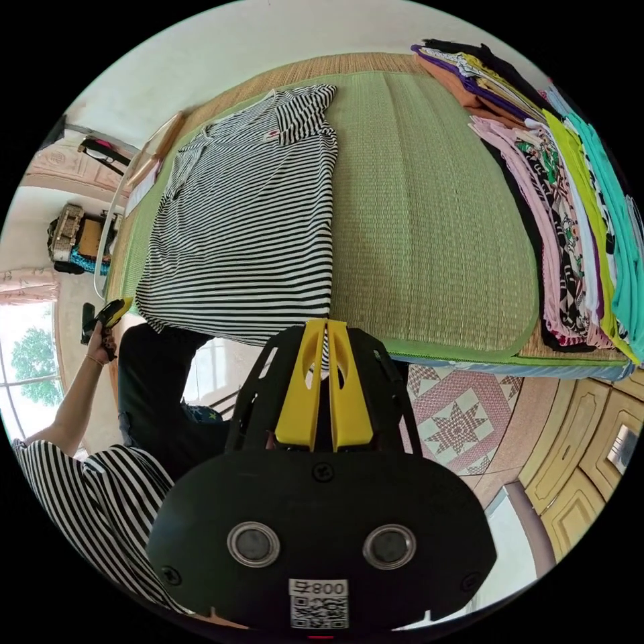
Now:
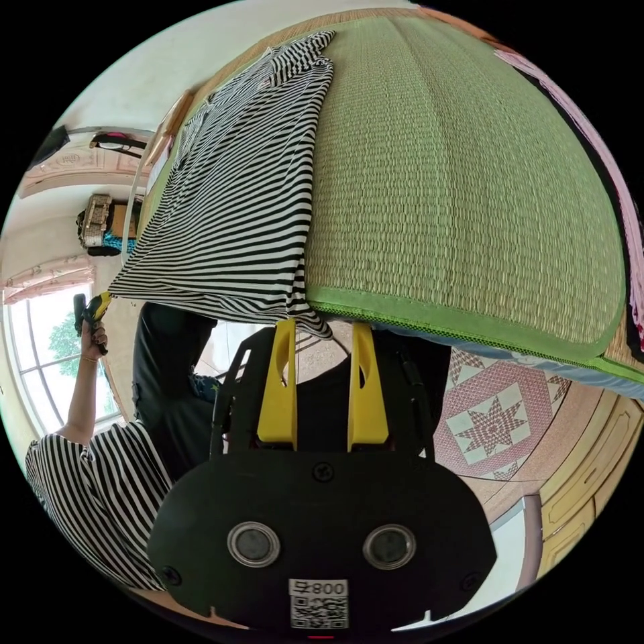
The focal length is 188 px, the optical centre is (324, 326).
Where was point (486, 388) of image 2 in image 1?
[445, 396]
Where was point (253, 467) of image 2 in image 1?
on the gripper
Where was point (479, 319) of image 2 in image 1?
[425, 344]
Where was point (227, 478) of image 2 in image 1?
on the gripper
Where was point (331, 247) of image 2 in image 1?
[337, 305]
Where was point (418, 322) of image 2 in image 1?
[391, 348]
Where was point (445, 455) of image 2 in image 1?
hidden
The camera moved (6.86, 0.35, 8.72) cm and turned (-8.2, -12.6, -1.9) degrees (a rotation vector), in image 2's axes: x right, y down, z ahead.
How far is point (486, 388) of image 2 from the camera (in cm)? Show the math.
Match in image 1: (445, 396)
Lens distortion: too large to triangulate
Depth ≈ 57.1 cm
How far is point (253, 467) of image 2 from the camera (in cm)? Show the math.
Match in image 1: it moves with the camera, so can't triangulate
Depth ≈ 4.4 cm
